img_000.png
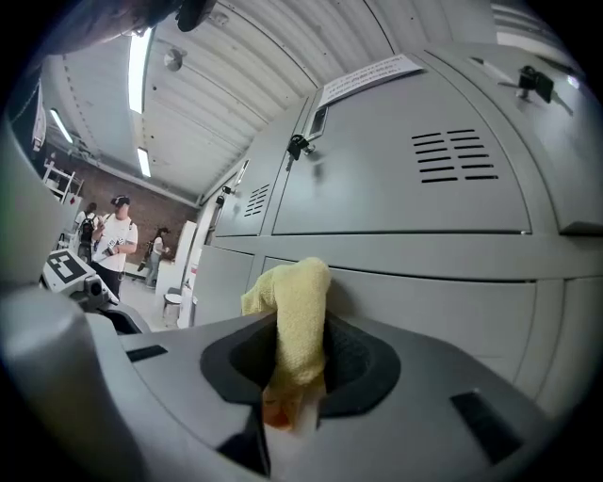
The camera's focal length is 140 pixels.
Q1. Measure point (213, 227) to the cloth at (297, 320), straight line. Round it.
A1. About 4.1 meters.

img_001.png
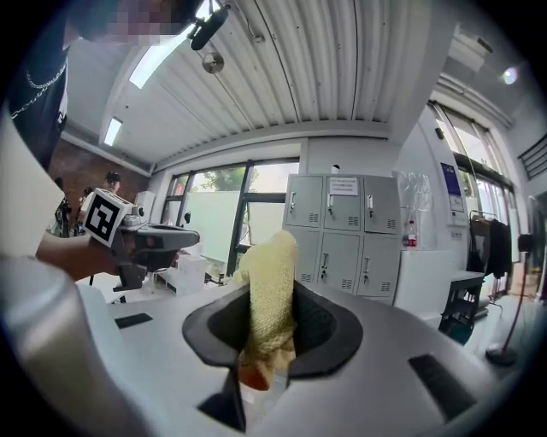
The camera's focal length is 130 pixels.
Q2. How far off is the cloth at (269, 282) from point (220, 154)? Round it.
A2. I'd say 2.7 meters.

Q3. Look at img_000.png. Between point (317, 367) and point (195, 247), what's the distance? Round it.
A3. That's roughly 4.3 meters.

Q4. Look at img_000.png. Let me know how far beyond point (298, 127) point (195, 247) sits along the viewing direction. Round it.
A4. 3.0 meters more distance.

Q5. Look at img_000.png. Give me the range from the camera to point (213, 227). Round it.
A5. Roughly 3.4 meters from the viewpoint.

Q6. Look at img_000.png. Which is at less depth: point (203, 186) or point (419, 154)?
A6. point (419, 154)

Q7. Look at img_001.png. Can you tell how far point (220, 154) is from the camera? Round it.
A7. About 2.2 meters.

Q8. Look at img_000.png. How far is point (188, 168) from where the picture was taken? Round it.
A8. 2.5 meters, roughly.

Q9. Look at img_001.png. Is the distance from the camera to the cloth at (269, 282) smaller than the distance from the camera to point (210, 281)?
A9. yes

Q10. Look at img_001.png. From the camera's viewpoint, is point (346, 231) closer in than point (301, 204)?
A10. yes

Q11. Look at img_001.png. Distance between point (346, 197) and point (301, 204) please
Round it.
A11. ~0.4 meters

